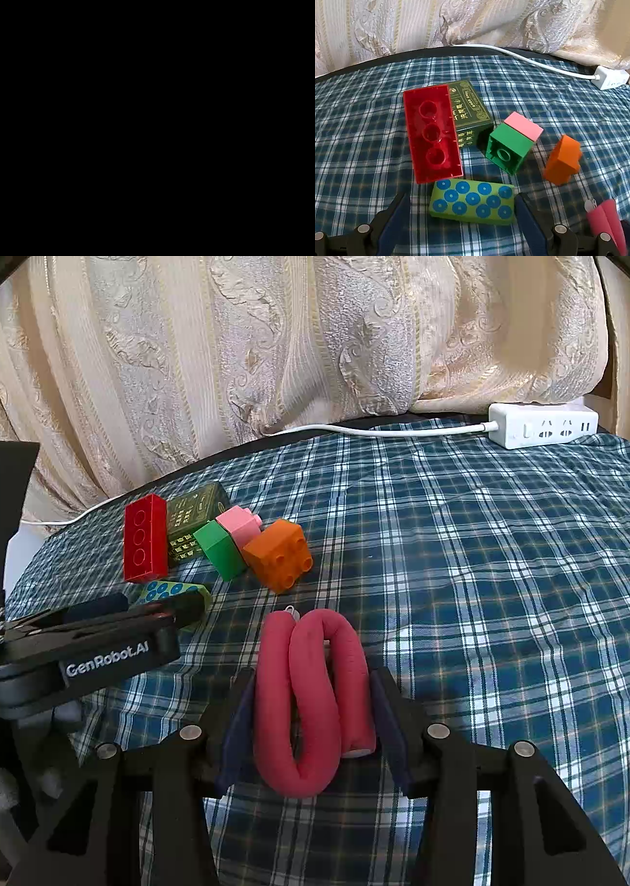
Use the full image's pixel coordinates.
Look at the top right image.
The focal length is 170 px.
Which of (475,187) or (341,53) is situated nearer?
(475,187)

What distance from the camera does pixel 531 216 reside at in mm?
85

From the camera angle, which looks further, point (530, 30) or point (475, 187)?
point (530, 30)

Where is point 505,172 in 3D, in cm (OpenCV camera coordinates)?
(2.9, 3.8, 14.5)

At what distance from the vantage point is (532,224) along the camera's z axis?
8.0 cm

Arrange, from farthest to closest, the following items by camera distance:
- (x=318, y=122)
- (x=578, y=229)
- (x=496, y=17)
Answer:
(x=496, y=17) > (x=318, y=122) > (x=578, y=229)

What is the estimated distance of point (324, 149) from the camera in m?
0.146

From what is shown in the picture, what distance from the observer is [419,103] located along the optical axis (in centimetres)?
11.2

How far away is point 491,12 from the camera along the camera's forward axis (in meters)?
0.253

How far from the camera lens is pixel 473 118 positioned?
0.472 feet

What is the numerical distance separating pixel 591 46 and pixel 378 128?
1.449ft

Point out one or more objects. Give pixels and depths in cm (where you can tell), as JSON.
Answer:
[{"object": "dark green box", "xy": [471, 110], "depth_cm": 14.9}, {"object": "clear red brick", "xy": [433, 135]}, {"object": "pink foam tube", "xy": [605, 218]}, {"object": "pink brick", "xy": [524, 126], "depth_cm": 14.2}, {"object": "orange brick", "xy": [562, 160], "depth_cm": 11.9}, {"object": "green brick", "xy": [506, 149], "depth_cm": 13.0}]

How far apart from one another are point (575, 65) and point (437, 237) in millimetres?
412

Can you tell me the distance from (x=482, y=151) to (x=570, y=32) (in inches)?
11.40

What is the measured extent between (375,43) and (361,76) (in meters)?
0.086

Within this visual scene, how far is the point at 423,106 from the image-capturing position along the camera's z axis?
0.112m

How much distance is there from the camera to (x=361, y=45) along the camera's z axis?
26.9 cm

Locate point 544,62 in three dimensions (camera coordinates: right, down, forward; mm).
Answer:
(149, -140, 315)
